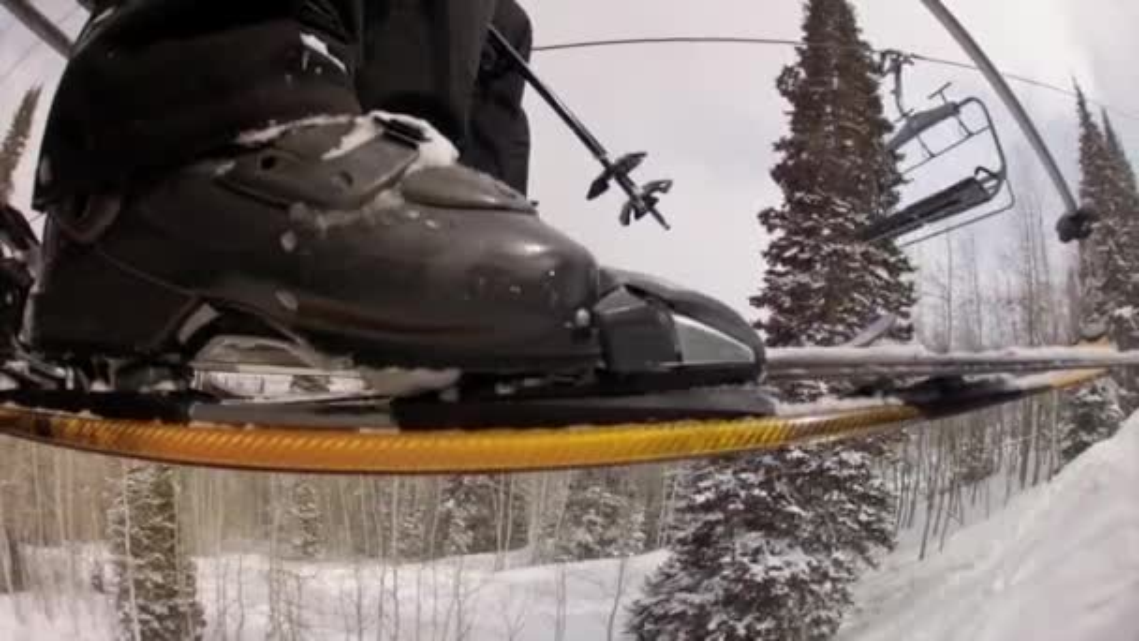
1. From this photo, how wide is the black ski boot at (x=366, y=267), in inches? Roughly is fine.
6 in
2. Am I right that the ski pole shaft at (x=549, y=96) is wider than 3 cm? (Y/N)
N
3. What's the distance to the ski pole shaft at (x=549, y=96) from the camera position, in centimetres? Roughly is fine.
125 cm
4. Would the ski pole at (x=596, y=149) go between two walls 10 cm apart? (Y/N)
Y
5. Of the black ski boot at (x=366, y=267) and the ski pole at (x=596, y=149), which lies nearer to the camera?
the black ski boot
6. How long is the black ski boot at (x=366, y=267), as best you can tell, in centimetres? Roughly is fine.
41 cm
